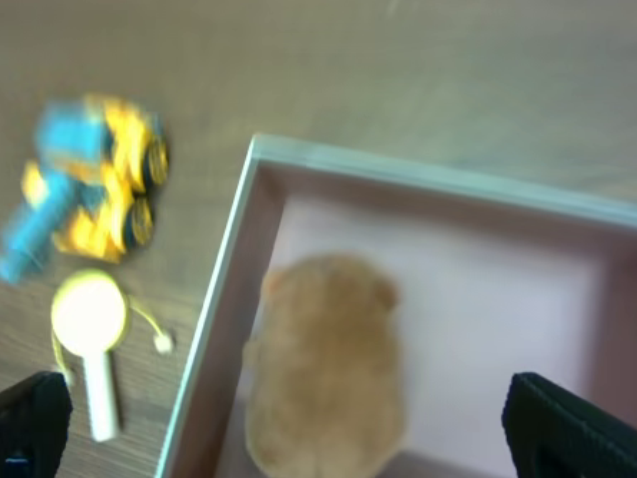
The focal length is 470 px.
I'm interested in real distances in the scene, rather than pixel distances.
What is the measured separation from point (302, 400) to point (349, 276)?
0.064m

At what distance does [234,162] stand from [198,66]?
84 millimetres

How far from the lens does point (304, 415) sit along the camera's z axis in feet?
0.671

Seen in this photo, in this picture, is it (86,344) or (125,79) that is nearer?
(86,344)

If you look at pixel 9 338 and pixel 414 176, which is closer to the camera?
pixel 414 176

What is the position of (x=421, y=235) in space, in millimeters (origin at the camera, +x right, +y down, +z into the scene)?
(63, -2, 292)

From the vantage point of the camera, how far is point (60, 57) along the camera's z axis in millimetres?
356

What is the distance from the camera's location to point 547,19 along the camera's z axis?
0.321 metres

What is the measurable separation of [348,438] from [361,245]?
125mm

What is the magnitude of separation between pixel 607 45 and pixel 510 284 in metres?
0.171

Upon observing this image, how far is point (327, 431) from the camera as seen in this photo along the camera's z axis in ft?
0.675

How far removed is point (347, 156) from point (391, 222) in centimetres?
5.9

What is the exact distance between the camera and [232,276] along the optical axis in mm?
226

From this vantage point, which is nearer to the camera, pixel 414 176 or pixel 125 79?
pixel 414 176

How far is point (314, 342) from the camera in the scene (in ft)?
0.694

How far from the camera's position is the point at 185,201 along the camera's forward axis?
32.0cm

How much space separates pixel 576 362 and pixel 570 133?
0.459 feet

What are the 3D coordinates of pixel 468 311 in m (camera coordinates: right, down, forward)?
(0.089, 0.043, 0.287)

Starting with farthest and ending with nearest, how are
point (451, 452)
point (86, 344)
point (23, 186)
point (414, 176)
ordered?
point (23, 186)
point (86, 344)
point (451, 452)
point (414, 176)

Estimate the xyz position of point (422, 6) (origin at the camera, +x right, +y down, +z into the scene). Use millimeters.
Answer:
(74, -165, 332)

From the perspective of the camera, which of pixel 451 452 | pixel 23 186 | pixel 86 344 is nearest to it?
pixel 451 452

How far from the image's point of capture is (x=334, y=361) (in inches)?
8.25

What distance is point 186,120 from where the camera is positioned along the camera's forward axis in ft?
1.091
